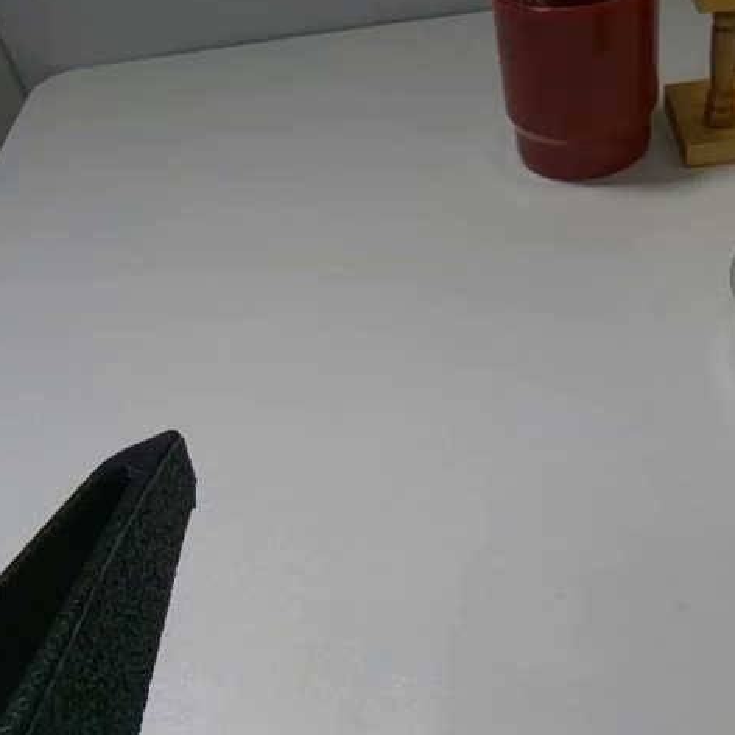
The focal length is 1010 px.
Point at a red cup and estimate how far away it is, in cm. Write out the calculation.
Pixel: (583, 116)
Endpoints: (500, 59), (656, 59)
Size in the image = 656 - 500 = 156 px
Physical size ≈ 7.3 cm
Distance = focal length × physical size / size in the image = 1010 × 7.3 / 156 = 47.3 cm
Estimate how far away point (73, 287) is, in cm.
48.4
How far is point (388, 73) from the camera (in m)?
0.583
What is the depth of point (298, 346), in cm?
43.8
